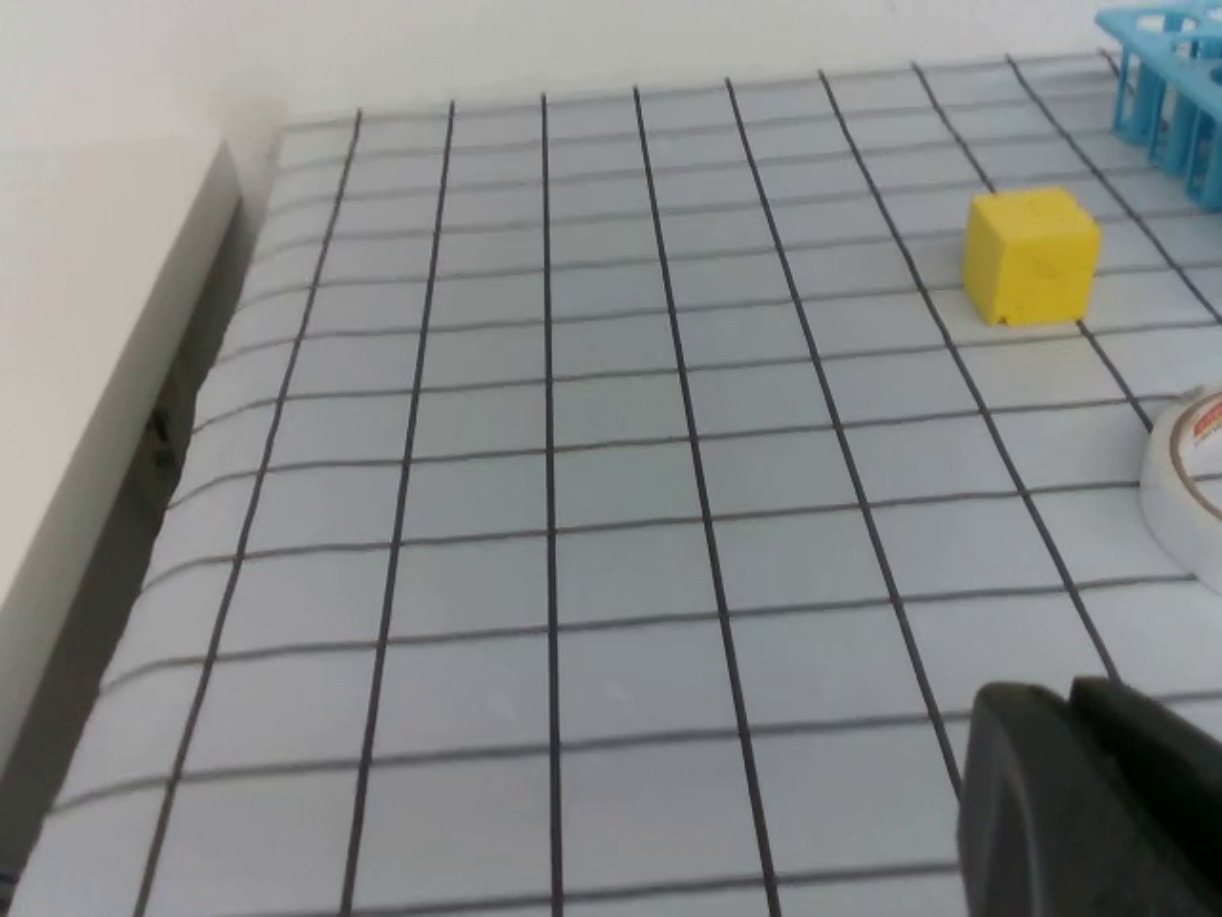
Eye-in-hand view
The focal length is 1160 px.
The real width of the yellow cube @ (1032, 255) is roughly 5 centimeters.
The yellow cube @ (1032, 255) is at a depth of 44 centimeters.
